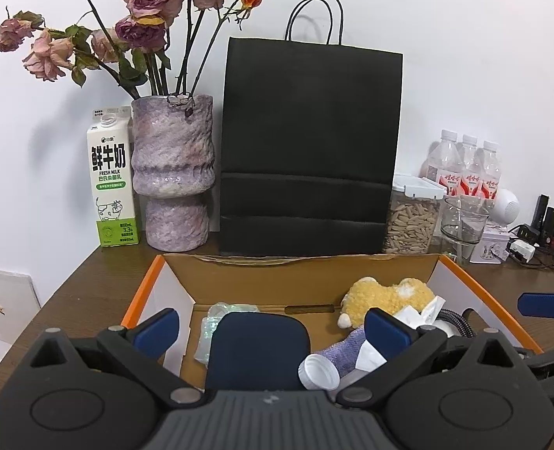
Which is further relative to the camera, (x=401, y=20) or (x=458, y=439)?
(x=401, y=20)

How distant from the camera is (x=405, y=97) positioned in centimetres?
47.5

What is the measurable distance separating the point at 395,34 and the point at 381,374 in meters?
0.572

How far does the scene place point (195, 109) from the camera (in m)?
0.376

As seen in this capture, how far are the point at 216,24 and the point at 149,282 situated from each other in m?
0.437

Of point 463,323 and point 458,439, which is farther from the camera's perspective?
point 463,323

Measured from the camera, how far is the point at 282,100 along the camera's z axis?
37.7cm

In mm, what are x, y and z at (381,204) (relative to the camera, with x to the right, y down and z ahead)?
(158, -32, 425)

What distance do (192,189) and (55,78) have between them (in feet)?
0.846

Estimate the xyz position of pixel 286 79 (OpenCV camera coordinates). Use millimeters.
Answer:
(14, -201, 368)

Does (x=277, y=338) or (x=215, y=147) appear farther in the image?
(x=215, y=147)

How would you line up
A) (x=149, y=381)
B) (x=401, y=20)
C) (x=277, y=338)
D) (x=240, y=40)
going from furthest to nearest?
1. (x=401, y=20)
2. (x=240, y=40)
3. (x=277, y=338)
4. (x=149, y=381)

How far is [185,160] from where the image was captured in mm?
386

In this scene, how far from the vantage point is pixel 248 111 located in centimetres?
37.9

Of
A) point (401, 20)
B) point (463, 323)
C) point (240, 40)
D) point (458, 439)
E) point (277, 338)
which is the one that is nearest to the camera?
point (458, 439)

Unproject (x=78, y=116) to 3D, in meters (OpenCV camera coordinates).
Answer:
(-0.394, -0.223, 0.456)

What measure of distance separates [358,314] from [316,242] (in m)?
0.191

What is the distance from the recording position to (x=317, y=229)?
438mm

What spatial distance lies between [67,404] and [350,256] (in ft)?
0.953

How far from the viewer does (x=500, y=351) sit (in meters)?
0.068

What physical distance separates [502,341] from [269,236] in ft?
1.242

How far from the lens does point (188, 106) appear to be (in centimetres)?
36.6

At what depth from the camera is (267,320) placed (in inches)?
8.31
